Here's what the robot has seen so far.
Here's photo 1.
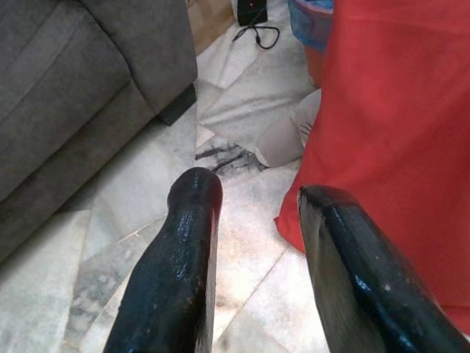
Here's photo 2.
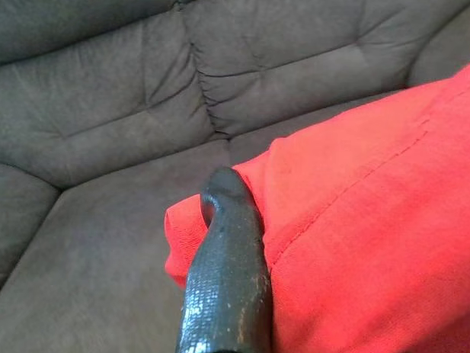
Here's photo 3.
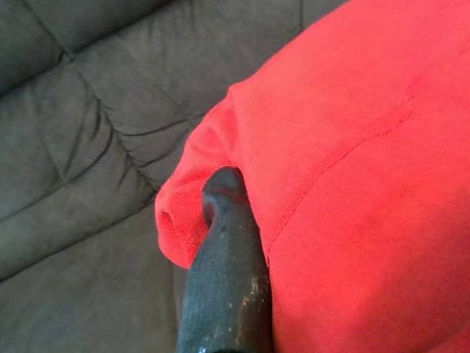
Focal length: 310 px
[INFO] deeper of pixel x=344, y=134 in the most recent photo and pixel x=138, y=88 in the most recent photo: pixel x=138, y=88 in the most recent photo
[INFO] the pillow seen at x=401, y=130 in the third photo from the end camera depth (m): 0.345
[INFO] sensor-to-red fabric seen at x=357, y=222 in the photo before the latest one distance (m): 0.058
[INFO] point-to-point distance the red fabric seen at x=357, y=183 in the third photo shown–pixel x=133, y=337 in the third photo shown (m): 0.500
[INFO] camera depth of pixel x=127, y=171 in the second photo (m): 0.759
